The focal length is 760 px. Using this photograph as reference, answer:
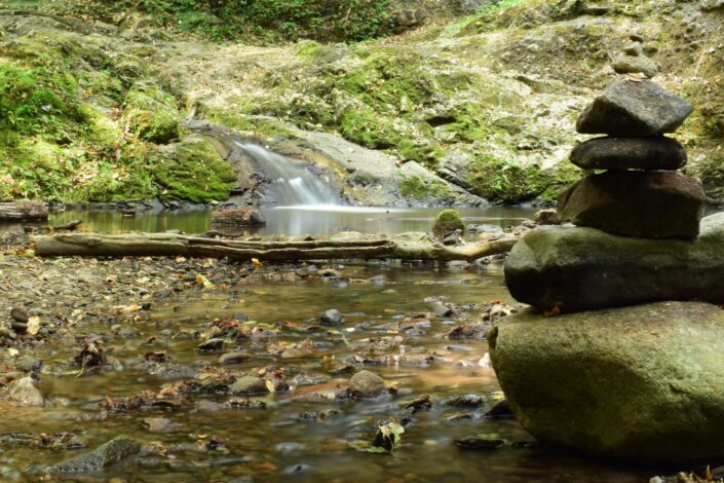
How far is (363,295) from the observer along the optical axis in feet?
28.0

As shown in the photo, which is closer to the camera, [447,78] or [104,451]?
[104,451]

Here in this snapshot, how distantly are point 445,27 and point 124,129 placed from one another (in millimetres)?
13200

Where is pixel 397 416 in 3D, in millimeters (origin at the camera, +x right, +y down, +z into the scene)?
(216, 1059, 4644)

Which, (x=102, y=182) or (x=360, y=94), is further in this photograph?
(x=360, y=94)

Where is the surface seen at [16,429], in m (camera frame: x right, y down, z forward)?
(-1.93, 1.05, 4.24)

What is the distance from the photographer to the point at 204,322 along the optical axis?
22.9ft

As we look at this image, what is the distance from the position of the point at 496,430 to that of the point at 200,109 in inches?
777

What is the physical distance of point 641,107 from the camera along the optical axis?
13.9 ft

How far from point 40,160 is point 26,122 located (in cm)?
128

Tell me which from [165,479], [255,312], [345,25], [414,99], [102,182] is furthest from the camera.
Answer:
[345,25]

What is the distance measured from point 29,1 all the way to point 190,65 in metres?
8.20

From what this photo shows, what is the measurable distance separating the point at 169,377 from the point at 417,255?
19.7ft

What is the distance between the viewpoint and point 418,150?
21452mm

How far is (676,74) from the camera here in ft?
71.2

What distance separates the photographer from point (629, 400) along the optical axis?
3.84 m

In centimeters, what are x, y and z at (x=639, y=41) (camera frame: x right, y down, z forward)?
(839, -606, 2288)

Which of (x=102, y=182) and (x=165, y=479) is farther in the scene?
(x=102, y=182)

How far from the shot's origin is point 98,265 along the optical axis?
977 centimetres

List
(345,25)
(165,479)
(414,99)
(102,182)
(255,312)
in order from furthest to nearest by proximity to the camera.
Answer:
(345,25) → (414,99) → (102,182) → (255,312) → (165,479)

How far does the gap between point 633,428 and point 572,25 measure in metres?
21.8

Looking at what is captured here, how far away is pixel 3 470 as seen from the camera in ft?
12.1

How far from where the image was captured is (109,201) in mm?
18000
